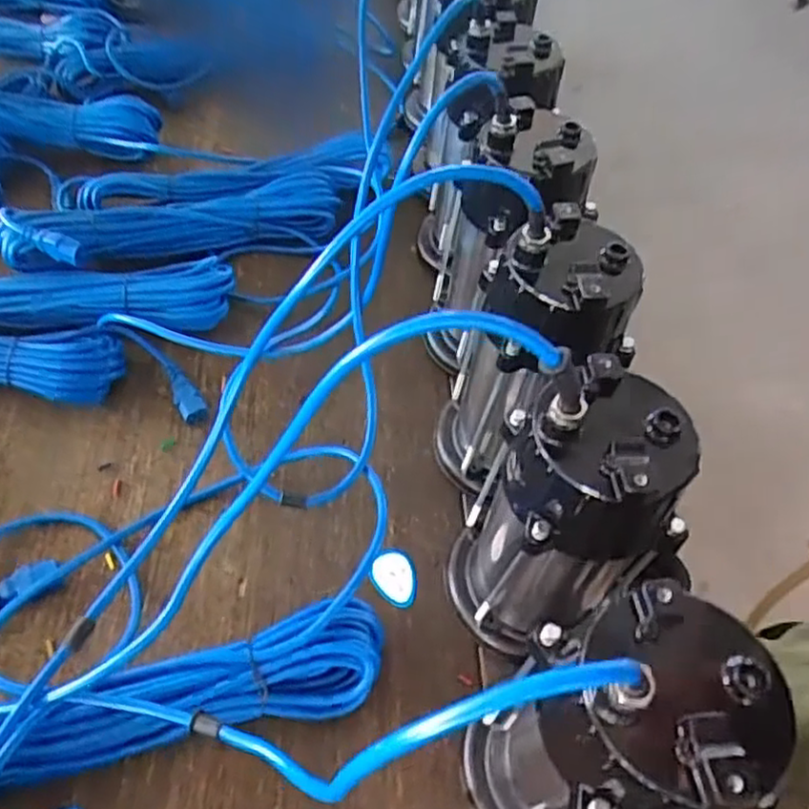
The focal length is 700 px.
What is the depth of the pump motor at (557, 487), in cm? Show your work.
Edge pixels: (660, 385), (494, 649)
Real size ≈ 19.7 cm
Size in the image = √((660 - 494)² + (649 - 385)²) = 312 px
Depth = focal length · real size / size in the image = 700 · 19.7 / 312 = 44.2 cm
